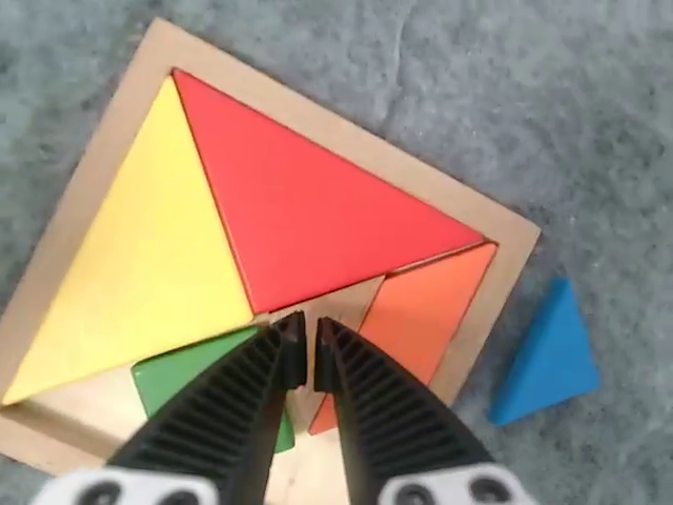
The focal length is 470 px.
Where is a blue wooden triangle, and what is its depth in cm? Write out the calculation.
Location: (547, 358)
Edge pixels: (520, 345), (598, 384)
Apparent size = sqrt((598 - 520)**2 + (384 - 345)**2) = 87 px
Physical size ~ 2.5 cm
Depth = focal length * physical size / apparent size = 470 * 2.5 / 87 = 13.5 cm
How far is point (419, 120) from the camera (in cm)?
14.2
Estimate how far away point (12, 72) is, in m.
0.129
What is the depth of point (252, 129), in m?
0.127
